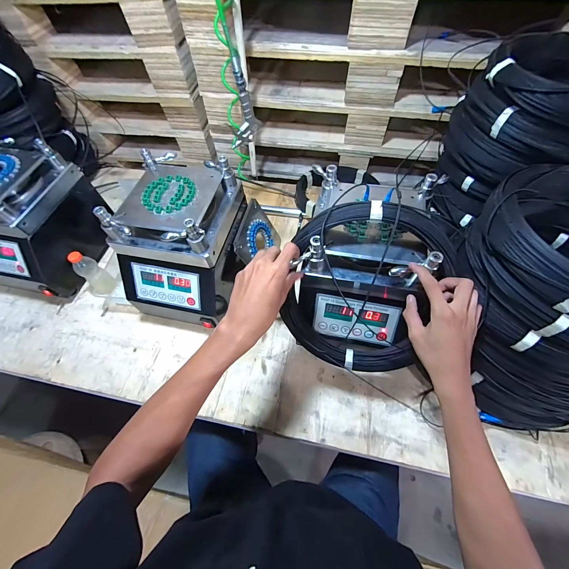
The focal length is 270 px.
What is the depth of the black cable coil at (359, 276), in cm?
45.6
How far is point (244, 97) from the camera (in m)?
0.62
